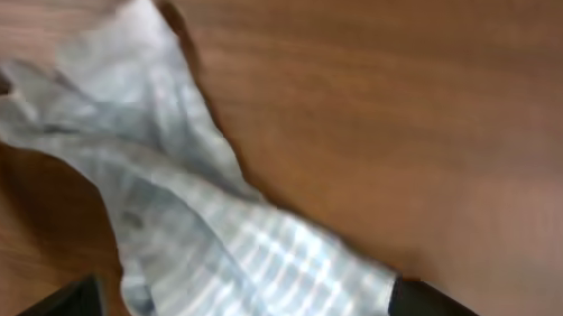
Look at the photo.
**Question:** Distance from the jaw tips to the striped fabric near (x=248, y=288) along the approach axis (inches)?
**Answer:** 3.1

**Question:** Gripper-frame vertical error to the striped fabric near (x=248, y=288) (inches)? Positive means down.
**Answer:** 3.0

